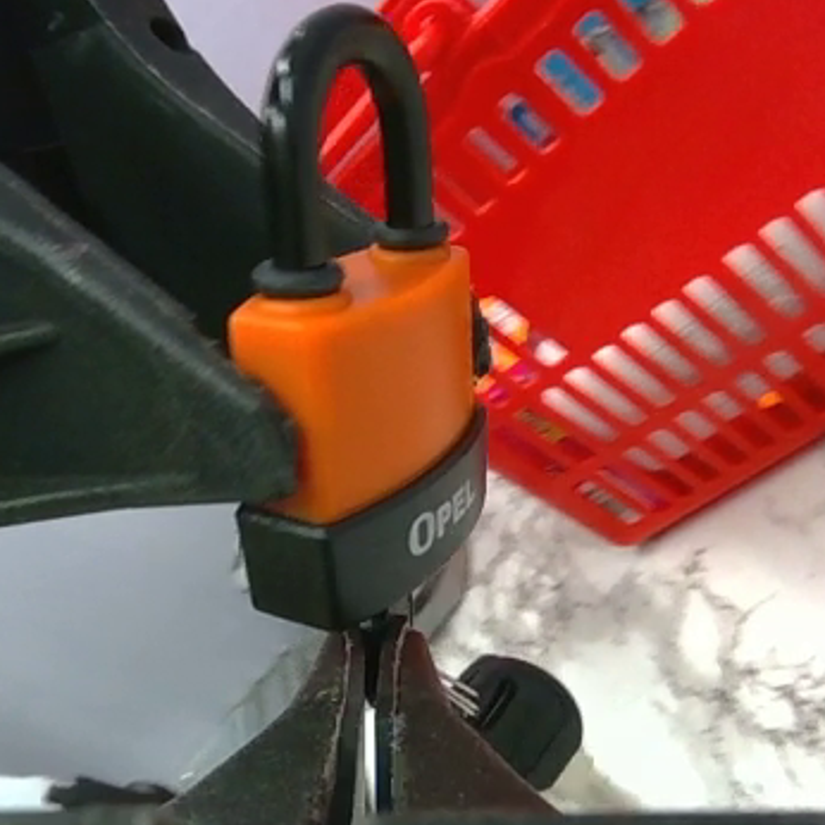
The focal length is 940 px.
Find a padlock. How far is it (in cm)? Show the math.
Position in the image: (361, 342)
Opposite edges: (338, 6), (370, 615)
Span in pixels = sqrt((370 - 338)^2 + (615 - 6)^2) = 610 px
True span: about 7.3 cm
Distance from the camera = focal length * true span / span in pixels = 940 * 7.3 / 610 = 11.2 cm
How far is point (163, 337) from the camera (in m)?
0.110
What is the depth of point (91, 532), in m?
0.672
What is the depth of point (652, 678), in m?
0.411
